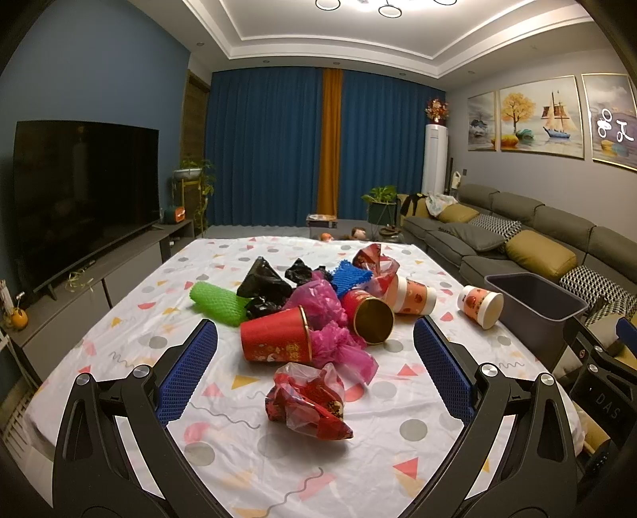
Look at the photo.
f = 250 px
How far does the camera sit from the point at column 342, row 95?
2933 millimetres
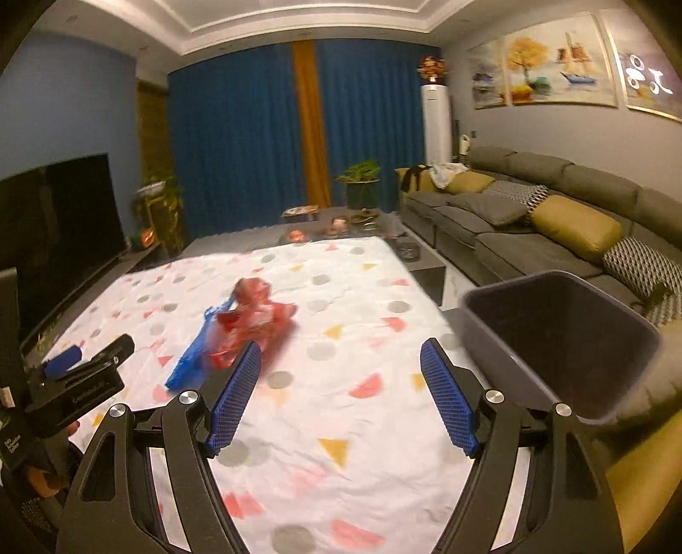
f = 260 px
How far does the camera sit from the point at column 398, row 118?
2841 millimetres
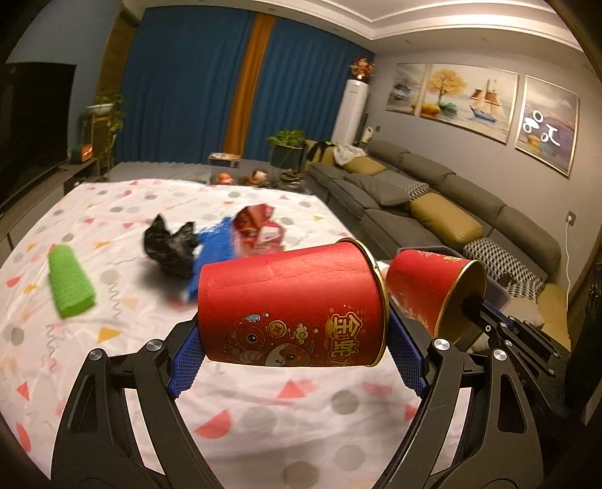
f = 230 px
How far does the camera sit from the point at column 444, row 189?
1760 millimetres
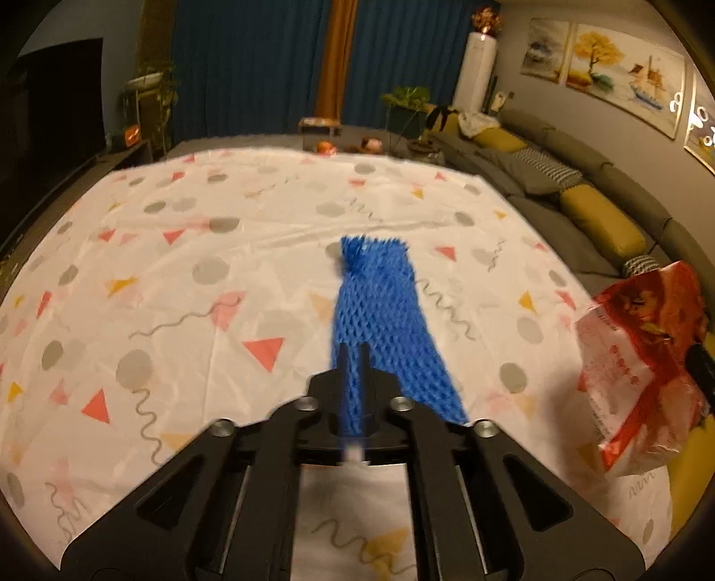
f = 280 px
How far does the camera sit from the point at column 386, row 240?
255 millimetres
